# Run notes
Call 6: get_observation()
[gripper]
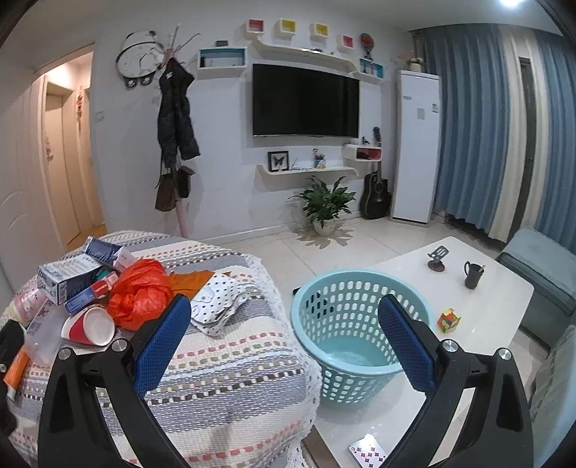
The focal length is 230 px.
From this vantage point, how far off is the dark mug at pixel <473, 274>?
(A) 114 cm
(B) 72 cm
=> B
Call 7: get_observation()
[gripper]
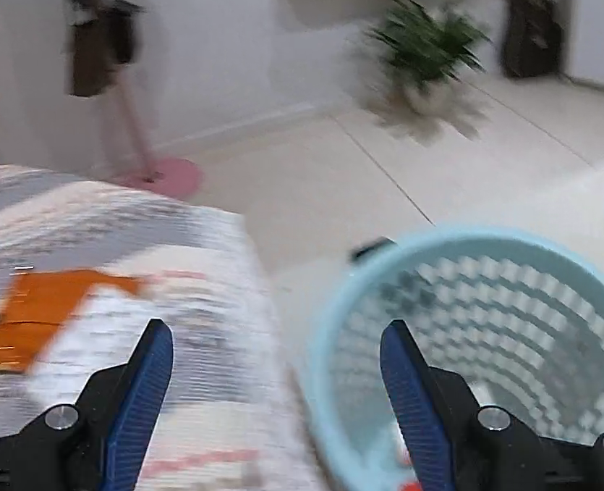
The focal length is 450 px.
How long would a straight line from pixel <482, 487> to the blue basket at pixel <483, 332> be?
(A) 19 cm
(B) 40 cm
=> B
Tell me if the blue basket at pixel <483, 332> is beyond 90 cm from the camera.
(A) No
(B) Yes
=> A
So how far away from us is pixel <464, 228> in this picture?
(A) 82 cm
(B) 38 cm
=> B
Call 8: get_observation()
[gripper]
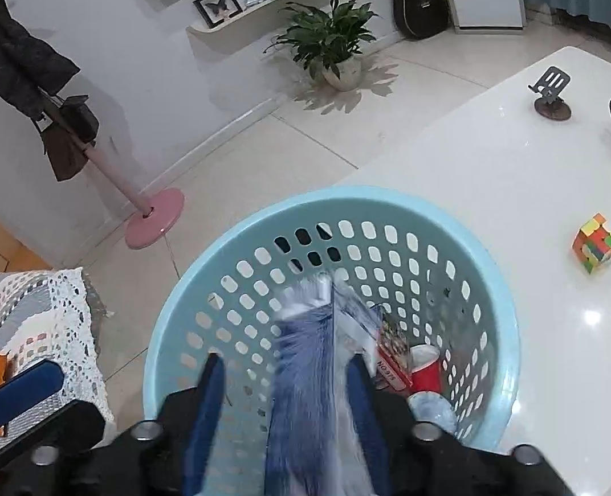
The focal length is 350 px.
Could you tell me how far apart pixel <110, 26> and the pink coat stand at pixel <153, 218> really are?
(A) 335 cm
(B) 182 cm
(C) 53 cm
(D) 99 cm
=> D
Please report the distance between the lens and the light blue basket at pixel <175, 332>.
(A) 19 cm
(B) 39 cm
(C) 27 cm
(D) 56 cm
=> C
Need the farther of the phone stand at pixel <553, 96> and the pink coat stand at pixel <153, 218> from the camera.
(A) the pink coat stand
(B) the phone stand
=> A
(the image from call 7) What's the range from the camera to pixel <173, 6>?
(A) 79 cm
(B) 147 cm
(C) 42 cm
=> B
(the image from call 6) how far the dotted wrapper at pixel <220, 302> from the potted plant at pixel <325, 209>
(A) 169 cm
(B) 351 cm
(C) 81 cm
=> A
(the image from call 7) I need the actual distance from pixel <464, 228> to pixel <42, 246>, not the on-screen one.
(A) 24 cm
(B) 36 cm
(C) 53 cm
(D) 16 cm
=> B
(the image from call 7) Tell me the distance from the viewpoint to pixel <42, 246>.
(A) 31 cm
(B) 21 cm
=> A
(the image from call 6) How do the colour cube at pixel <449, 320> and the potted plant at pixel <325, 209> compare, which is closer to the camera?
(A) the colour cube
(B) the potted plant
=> A
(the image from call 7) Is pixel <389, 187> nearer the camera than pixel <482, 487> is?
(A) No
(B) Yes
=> A
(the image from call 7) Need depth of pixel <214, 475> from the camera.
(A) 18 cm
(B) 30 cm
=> A
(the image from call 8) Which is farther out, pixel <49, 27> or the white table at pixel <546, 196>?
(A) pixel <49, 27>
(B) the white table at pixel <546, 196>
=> A
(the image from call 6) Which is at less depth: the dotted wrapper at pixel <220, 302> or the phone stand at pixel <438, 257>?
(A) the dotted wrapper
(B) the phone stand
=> A
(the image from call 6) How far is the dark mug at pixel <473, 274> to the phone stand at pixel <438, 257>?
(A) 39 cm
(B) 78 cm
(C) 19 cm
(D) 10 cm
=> C
